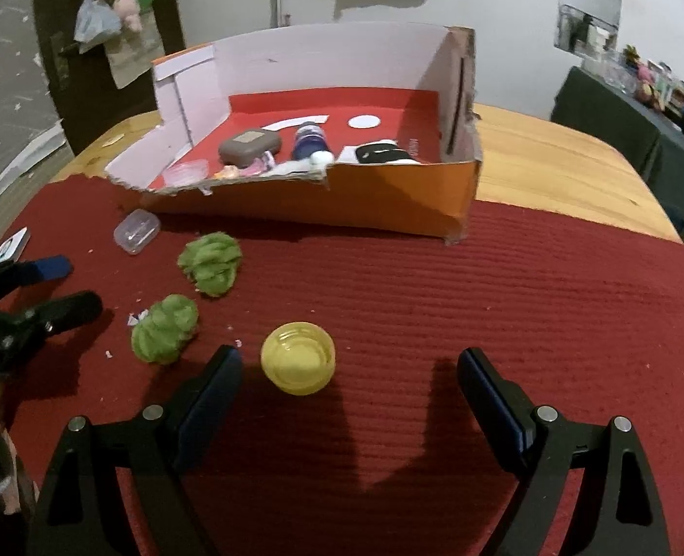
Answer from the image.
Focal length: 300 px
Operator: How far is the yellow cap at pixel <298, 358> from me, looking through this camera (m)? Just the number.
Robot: 0.119
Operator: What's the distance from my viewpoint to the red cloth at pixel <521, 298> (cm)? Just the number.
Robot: 14.1
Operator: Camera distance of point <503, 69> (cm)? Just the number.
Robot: 86.9
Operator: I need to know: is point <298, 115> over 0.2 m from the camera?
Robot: yes
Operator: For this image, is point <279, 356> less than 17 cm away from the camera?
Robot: yes
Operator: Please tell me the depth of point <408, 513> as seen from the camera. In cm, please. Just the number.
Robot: 8.6
